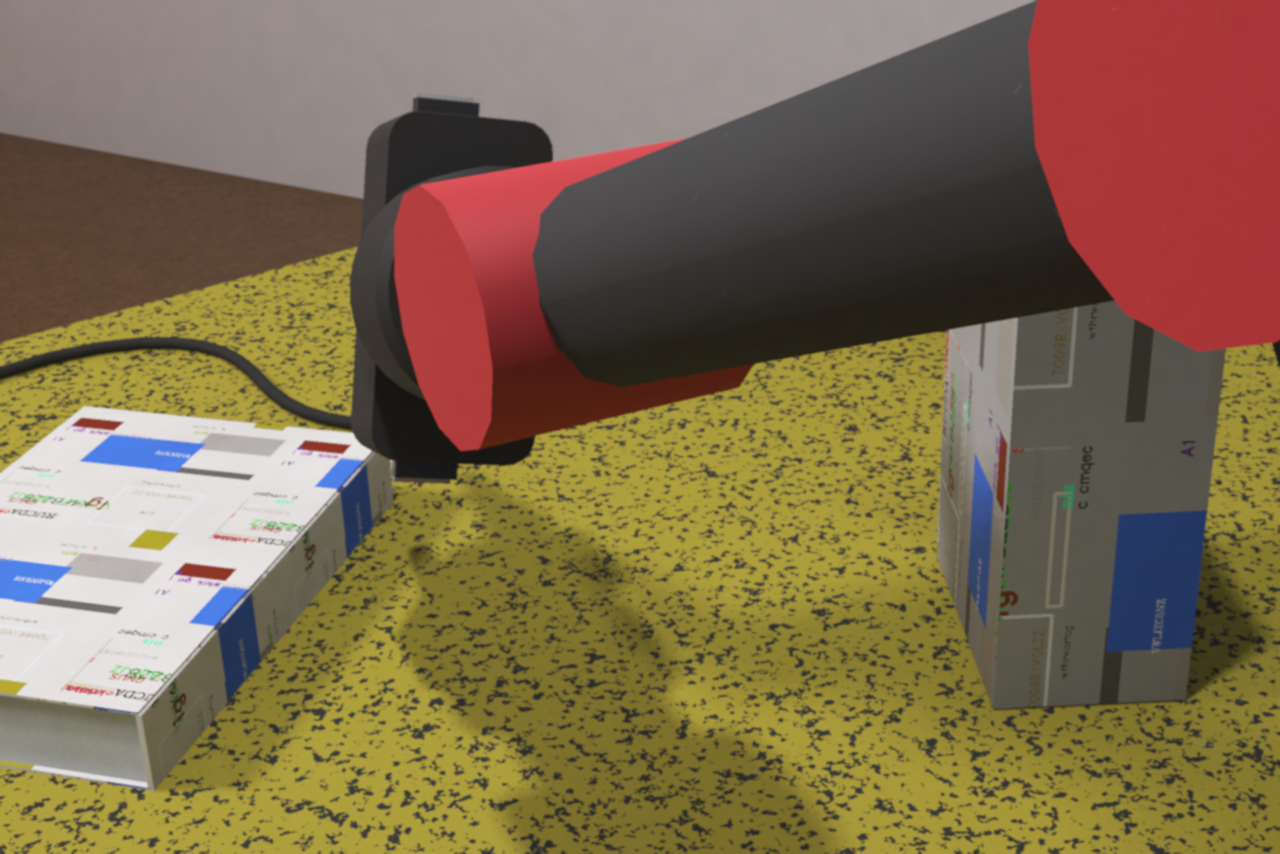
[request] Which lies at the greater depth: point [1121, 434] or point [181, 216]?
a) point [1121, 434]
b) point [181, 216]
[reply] b)
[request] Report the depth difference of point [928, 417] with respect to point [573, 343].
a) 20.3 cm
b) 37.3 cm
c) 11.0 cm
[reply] b)
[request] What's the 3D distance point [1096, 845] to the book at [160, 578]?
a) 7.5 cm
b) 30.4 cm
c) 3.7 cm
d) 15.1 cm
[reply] b)
